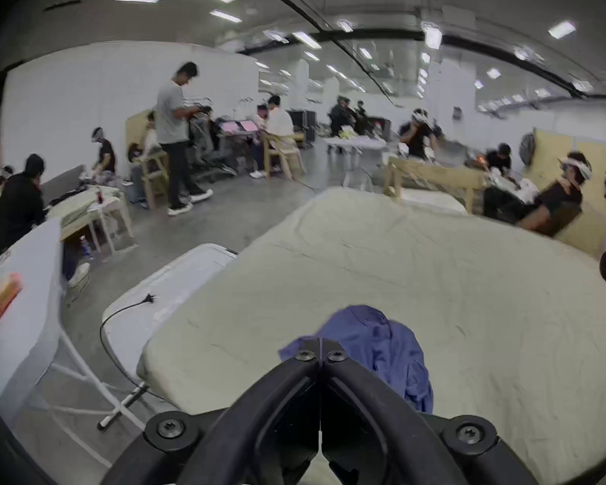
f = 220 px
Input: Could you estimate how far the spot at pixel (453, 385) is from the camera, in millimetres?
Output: 267 mm.
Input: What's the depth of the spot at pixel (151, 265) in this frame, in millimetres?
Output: 1390 mm.
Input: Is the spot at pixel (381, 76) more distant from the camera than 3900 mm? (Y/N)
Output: Y.
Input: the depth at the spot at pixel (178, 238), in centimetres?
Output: 172.3 cm.
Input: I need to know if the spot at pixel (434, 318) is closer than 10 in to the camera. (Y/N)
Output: N.
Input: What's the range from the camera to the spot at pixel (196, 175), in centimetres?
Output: 333.4 cm.
